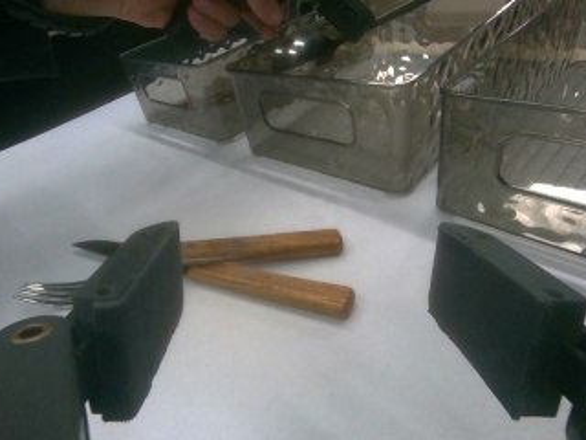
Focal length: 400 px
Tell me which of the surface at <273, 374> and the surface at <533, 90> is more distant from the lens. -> The surface at <533, 90> is more distant.
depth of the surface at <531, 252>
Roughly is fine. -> Close to 22 cm.
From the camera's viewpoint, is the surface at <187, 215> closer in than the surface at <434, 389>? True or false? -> false
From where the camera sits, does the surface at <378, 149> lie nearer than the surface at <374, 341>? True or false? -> false
